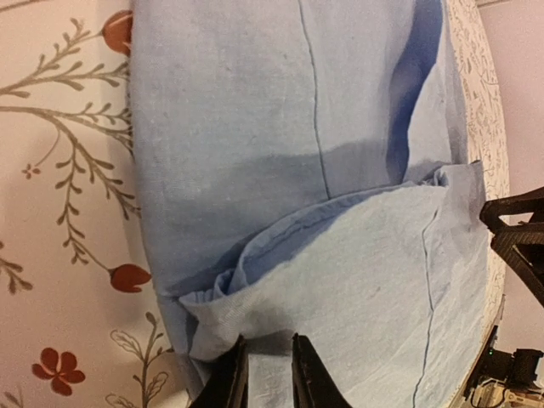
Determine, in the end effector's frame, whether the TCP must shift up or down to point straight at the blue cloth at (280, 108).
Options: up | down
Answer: up
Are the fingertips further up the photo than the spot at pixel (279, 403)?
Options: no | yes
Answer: yes
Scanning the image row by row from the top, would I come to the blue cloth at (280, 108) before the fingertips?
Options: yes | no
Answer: yes
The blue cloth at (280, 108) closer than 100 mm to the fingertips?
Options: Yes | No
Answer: Yes
